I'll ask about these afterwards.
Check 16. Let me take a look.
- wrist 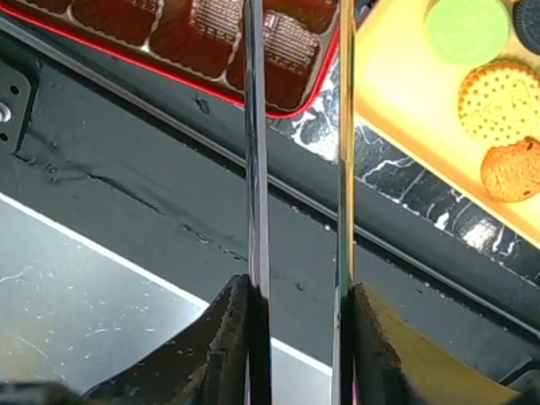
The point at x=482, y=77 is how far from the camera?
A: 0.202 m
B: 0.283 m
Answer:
B
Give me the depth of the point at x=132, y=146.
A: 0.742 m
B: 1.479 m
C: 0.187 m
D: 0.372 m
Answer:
D
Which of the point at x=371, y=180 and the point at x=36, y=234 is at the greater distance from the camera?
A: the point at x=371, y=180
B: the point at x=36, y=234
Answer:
B
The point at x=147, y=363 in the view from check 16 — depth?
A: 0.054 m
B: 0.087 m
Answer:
B
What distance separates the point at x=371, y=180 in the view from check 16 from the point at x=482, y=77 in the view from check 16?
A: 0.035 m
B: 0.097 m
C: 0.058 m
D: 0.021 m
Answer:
B
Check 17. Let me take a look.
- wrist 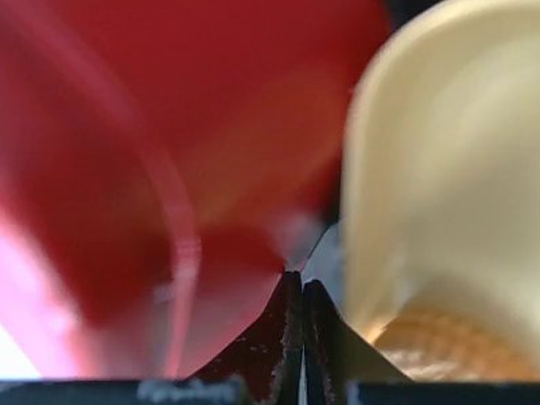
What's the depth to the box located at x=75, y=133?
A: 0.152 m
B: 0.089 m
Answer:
B
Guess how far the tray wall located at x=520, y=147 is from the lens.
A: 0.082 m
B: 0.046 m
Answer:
A
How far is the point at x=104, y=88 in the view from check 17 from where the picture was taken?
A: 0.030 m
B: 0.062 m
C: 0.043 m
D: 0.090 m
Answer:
D
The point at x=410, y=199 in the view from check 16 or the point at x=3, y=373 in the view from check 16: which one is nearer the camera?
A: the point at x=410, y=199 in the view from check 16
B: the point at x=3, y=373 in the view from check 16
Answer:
A
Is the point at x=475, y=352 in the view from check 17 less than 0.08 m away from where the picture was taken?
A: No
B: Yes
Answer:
A
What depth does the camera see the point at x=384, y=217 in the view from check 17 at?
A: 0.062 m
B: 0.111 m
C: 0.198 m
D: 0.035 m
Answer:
B
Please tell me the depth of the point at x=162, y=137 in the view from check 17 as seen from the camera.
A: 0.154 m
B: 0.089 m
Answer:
B
